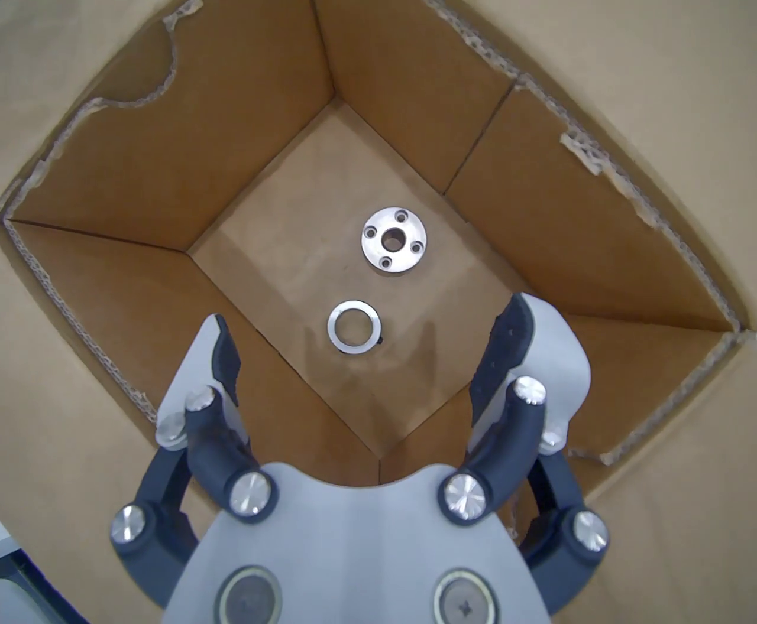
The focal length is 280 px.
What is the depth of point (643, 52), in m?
0.098
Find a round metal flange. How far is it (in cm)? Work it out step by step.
Pixel: (392, 237)
Endpoints: (361, 239), (426, 239)
Span in pixels = 426 - 361 = 65 px
Actual span ≈ 5.7 cm
Depth = focal length * actual span / span in pixels = 280 * 5.7 / 65 = 24.6 cm
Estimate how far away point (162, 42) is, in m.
0.135
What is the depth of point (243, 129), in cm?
21.8
